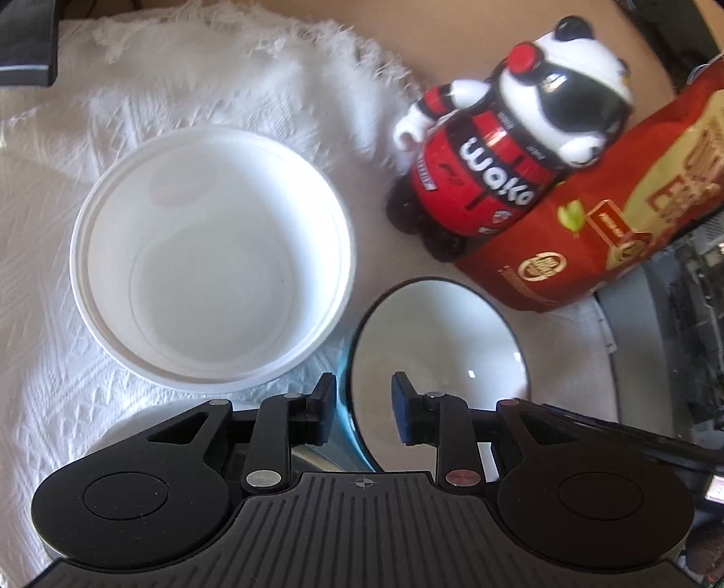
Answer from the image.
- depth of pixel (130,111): 7 inches.
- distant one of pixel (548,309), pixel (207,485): Pixel (548,309).
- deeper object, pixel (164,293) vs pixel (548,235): Pixel (548,235).
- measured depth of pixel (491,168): 8 inches.
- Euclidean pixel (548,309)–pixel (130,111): 18 inches.
